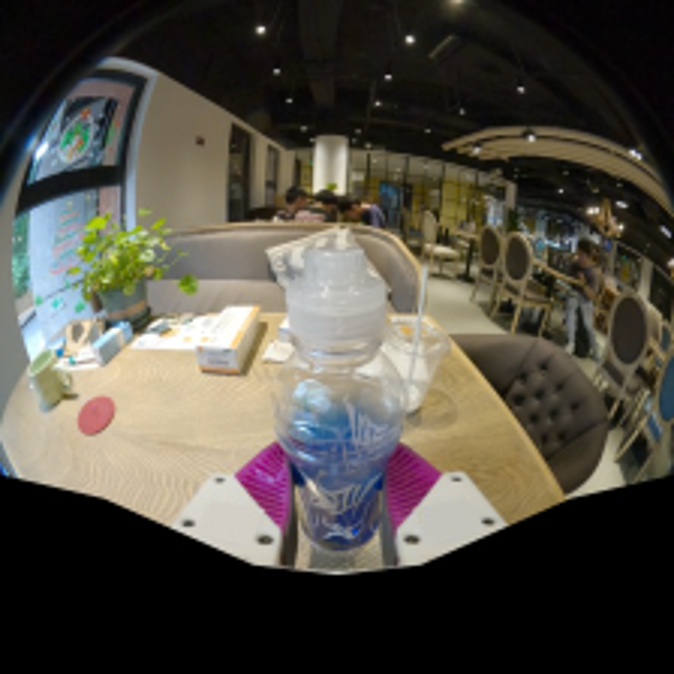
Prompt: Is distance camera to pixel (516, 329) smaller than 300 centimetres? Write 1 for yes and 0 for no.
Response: 1

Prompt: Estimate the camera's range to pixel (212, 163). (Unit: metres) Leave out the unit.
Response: 2.381

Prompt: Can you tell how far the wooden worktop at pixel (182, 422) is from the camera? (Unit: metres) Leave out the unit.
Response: 0.296

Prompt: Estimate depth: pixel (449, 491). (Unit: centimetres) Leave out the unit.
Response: 8.1

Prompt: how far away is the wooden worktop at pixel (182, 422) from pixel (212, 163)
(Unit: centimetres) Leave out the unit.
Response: 329.9

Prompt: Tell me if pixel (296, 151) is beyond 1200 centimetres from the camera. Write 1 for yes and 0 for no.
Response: 0

